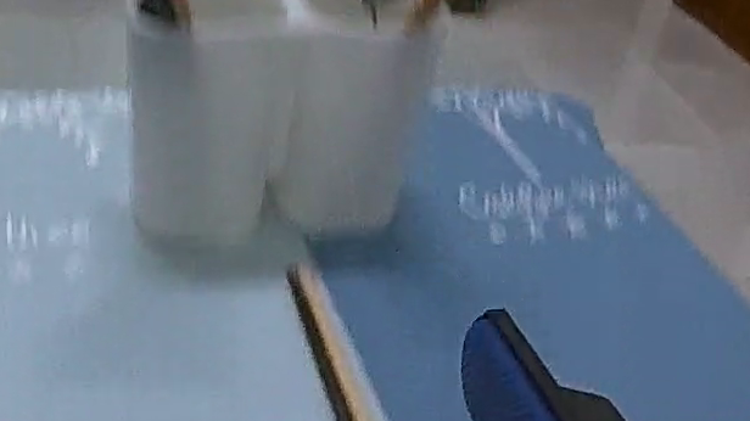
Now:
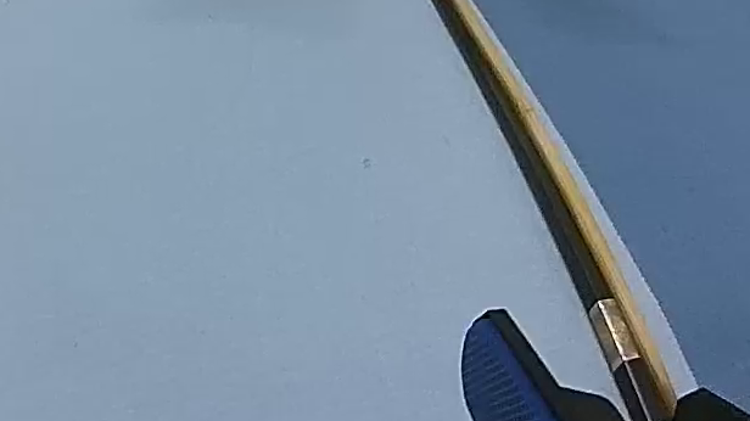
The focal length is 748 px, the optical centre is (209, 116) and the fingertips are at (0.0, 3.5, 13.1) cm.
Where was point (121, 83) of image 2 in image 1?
out of view
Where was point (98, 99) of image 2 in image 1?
out of view
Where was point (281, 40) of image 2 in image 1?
[160, 407]
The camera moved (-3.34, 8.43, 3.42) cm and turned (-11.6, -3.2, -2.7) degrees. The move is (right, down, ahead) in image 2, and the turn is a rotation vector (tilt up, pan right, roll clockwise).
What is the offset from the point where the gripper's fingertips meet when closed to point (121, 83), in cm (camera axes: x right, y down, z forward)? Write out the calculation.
Match in image 1: out of view, so can't triangulate
Depth ≈ 24.5 cm
Right of the camera = (x - centre x) · depth / focal length = (121 - 209) · 24.5 / 748 = -2.9 cm
Down from the camera = (y - centre y) · depth / focal length = (83 - 116) · 24.5 / 748 = -1.1 cm
From the fingertips = (right, down, depth) - fingertips = (-2.9, -1.1, 24.5) - (0.0, 3.5, 13.1) = (-2.9, -4.6, 11.4) cm
Is that point where the fingertips would close? no
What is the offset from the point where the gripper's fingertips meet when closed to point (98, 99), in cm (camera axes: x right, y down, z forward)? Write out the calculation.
Match in image 1: out of view, so can't triangulate
Depth ≈ 23.8 cm
Right of the camera = (x - centre x) · depth / focal length = (98 - 209) · 23.8 / 748 = -3.5 cm
Down from the camera = (y - centre y) · depth / focal length = (99 - 116) · 23.8 / 748 = -0.5 cm
From the fingertips = (right, down, depth) - fingertips = (-3.5, -0.5, 23.8) - (0.0, 3.5, 13.1) = (-3.5, -4.0, 10.7) cm
Is that point where the fingertips would close? no
